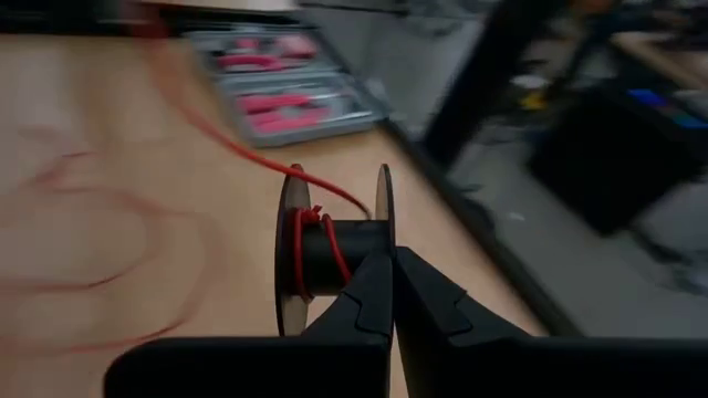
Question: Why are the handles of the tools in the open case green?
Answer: The tool handles in the case are pink, not green.

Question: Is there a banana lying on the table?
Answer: No, there isn't.

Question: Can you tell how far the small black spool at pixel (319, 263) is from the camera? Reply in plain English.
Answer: Somewhere near 11.7 cm.

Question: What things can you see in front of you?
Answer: A spool, red cord, a tool case and a table.

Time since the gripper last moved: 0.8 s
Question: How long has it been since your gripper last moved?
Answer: It has been 0.8 seconds since my gripper last moved.

